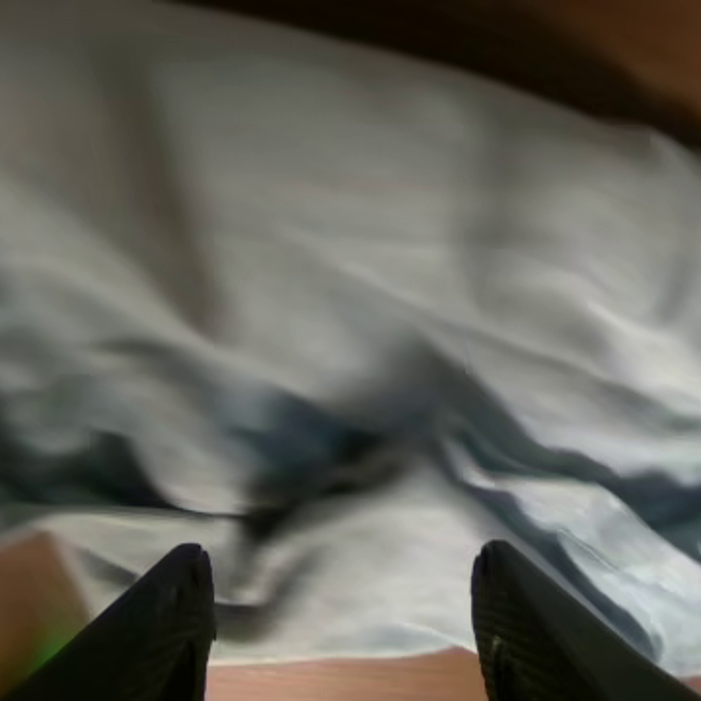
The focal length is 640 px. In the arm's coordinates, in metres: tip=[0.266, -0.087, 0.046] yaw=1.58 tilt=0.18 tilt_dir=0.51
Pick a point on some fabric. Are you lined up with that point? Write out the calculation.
Fabric: pixel (275, 302)
Spot straight below the gripper: (319, 358)
Offset right in the image ~ -0.009 m
Offset up in the image ~ 0.015 m
Image right, in the arm's axes = (cos(yaw), sin(yaw)) = (cos(1.58), sin(1.58)) = (-0.009, 1.000)
Image up, in the arm's axes = (-sin(yaw), cos(yaw)) = (-1.000, -0.009)
Move = offset right * image right + offset up * image up = -0.009 * (-0.009, 1.000) + 0.015 * (-1.000, -0.009) = (-0.015, -0.009) m
Goal = tip + move = (0.266, -0.087) + (-0.015, -0.009) = (0.251, -0.096) m
Distance to move = sqrt((-0.015)**2 + (-0.009)**2) = 0.017 m
Lined up (within 0.02 m)? 0.017 < 0.02, so yes
